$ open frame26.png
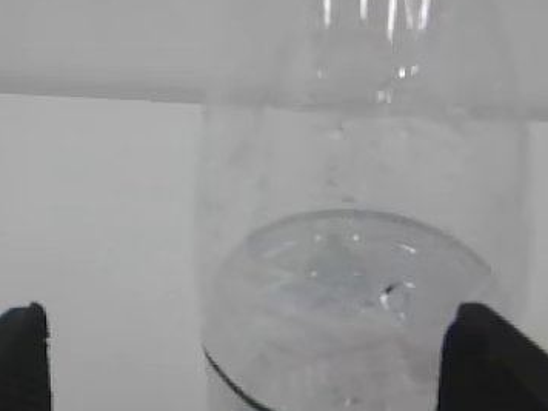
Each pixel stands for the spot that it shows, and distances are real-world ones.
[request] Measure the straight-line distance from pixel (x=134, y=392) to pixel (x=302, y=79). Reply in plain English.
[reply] 23.0cm or so.
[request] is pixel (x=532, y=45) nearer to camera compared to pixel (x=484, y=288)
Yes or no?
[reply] No
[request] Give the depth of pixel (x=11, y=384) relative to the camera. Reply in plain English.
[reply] 10.1cm from the camera.
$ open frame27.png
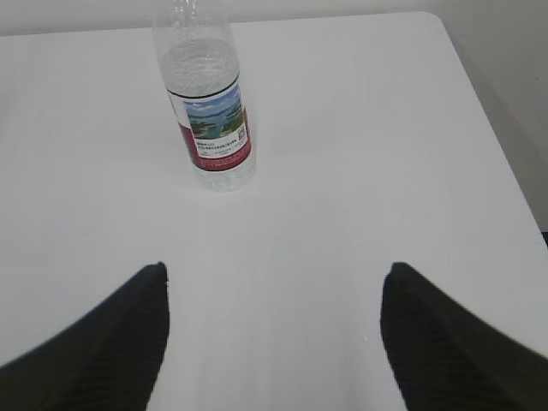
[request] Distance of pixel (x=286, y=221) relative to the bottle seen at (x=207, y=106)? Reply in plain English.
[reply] It's about 12.7cm.
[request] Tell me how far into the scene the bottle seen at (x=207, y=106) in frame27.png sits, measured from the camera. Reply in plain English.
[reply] About 33.5cm from the camera.
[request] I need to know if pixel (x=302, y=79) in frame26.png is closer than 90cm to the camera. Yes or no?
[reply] Yes
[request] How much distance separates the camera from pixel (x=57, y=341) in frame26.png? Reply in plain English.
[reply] 31.8cm from the camera.
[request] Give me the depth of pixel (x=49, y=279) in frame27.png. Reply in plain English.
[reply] Around 36.4cm.
